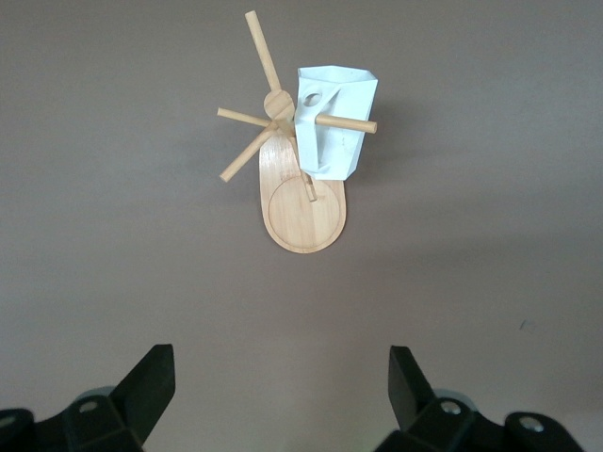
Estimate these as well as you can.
In this image, the depth of the cup at pixel (341,95) is roughly 33.9 centimeters.
The vector from the spot at pixel (154,413) to the rack at pixel (301,212) has a length of 48.5 centimeters.
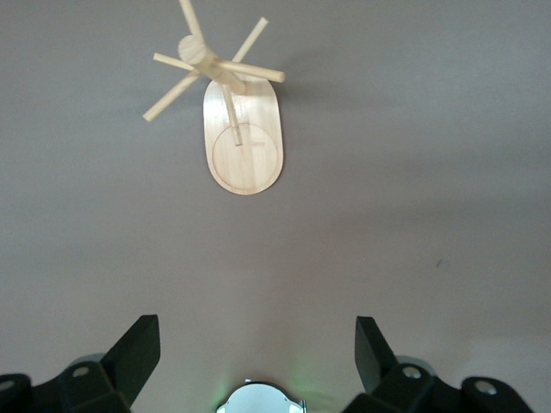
In this image, the depth of the spot at pixel (303,152) is roughly 60.5 centimeters.
The vector from the spot at pixel (450,376) to the spot at pixel (152,102) has a length of 81.0 centimeters.
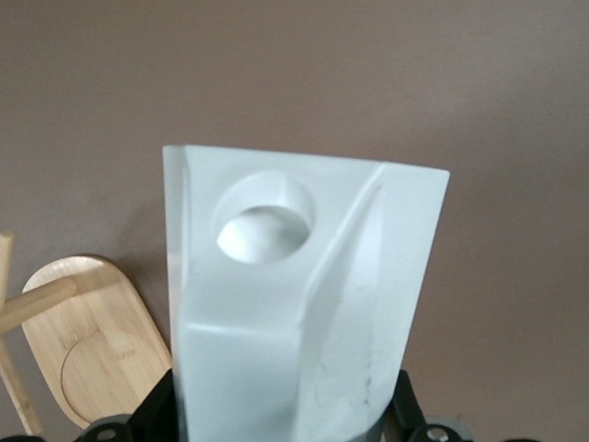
In this image, the depth of the cup at pixel (293,324) is roughly 8.9 centimeters.
The vector from the spot at pixel (30,394) to the spot at pixel (260,64) has a length of 46.5 centimeters.
